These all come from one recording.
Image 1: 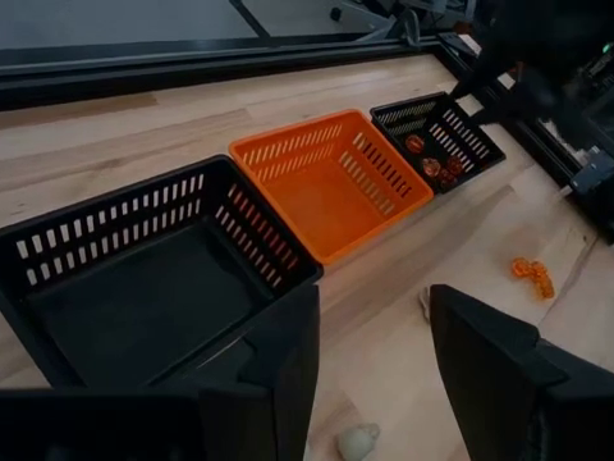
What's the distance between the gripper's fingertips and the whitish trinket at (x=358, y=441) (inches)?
8.2 inches.
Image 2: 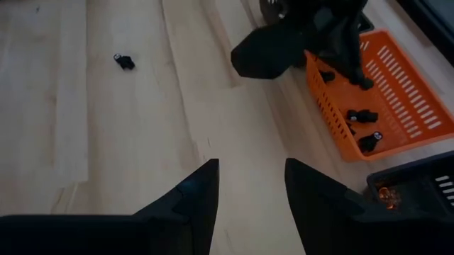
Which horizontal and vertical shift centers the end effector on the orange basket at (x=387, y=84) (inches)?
Right by 7.8 inches, up by 0.2 inches.
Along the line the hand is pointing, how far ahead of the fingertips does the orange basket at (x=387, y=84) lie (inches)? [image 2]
8.2 inches.
